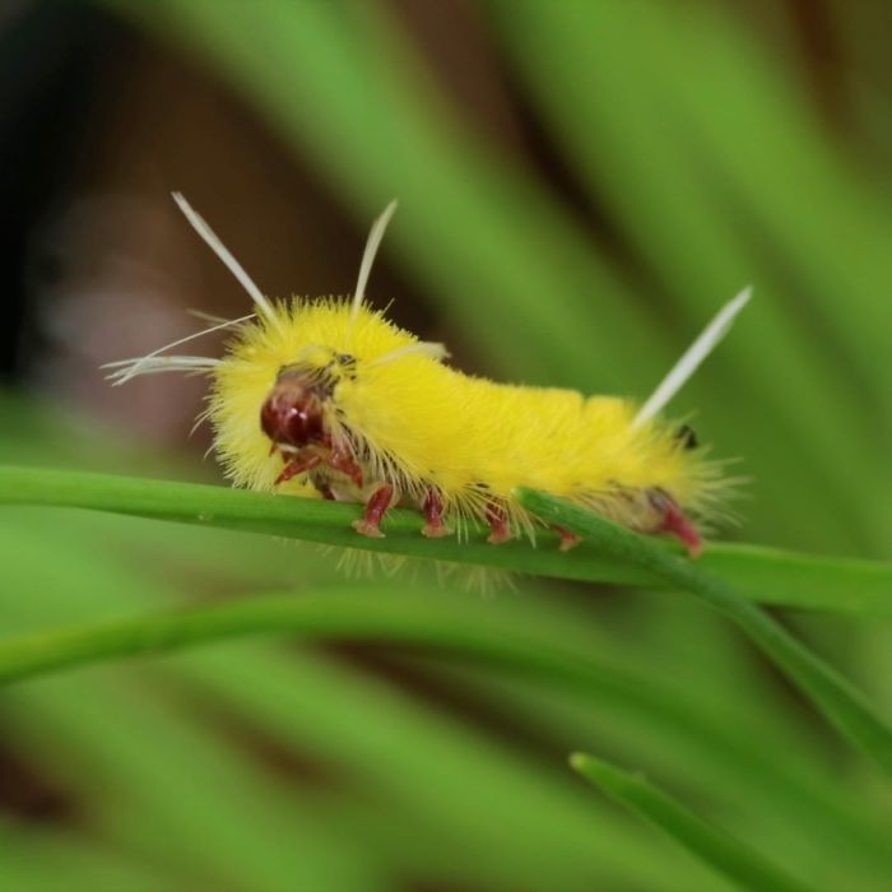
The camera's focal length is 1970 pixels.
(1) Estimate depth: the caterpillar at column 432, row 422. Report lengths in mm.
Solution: 93mm.
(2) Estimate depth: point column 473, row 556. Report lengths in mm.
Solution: 83mm.
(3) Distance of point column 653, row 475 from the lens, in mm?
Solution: 106mm.
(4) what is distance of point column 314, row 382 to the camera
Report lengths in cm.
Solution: 9.0cm.
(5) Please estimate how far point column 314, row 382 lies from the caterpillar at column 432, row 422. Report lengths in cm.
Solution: 0.6cm.
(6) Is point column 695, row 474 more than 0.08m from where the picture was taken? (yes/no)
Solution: Yes.
